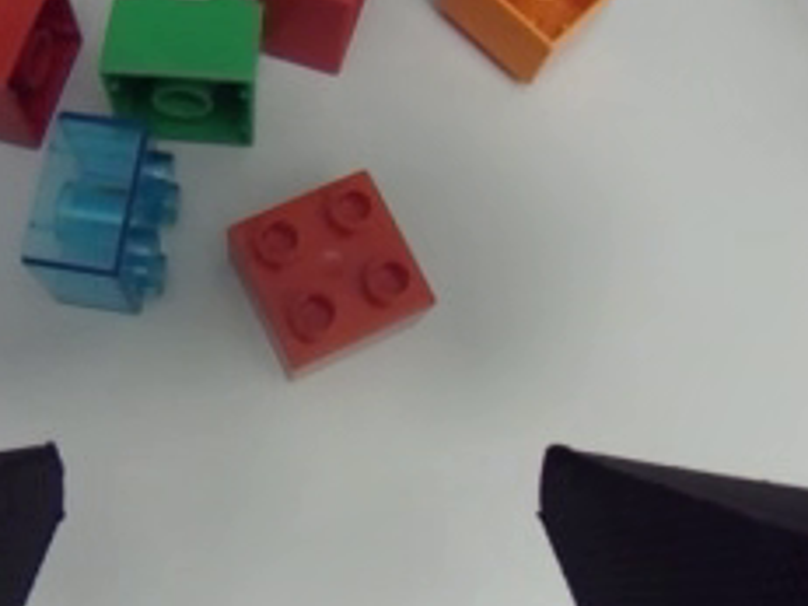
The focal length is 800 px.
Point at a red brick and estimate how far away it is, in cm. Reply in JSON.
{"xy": [337, 274], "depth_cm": 15.6}
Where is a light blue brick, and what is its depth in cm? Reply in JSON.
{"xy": [103, 215], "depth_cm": 14.4}
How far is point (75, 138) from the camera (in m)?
0.15
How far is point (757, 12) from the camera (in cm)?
20.9
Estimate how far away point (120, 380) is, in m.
0.17
